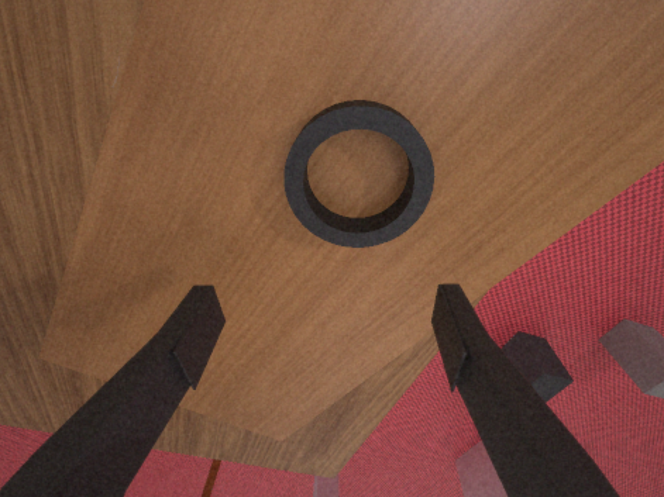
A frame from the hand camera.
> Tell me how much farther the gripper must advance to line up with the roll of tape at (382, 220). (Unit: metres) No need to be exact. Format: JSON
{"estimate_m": 0.12}
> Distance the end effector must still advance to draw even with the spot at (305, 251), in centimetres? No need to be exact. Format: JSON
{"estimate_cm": 14}
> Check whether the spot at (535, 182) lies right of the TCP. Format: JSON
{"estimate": true}
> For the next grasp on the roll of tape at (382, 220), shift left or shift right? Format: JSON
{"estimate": "right"}
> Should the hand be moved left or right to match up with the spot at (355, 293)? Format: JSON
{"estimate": "right"}
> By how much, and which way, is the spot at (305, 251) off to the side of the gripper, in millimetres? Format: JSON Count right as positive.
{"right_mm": -30}
